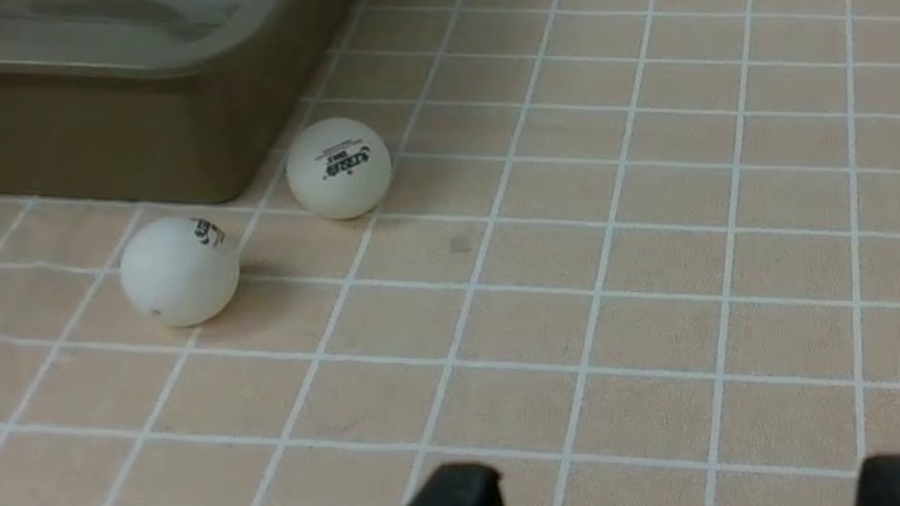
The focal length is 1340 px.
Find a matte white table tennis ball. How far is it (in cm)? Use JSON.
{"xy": [176, 257], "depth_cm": 47.0}
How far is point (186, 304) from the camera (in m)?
0.473
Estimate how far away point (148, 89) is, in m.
0.487
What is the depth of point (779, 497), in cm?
42.2
